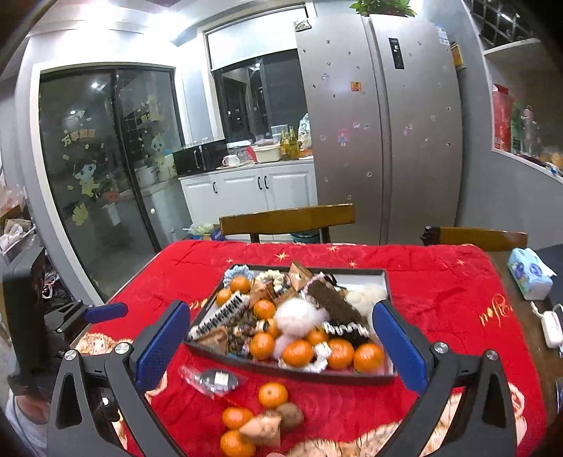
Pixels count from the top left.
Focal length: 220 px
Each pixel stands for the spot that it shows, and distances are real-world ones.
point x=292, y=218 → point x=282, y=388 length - 0.610 meters
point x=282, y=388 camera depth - 0.228 meters
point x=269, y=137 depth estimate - 1.999 meters
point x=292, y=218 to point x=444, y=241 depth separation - 0.253 meters
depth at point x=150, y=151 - 1.620 meters
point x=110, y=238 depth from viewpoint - 1.340 meters
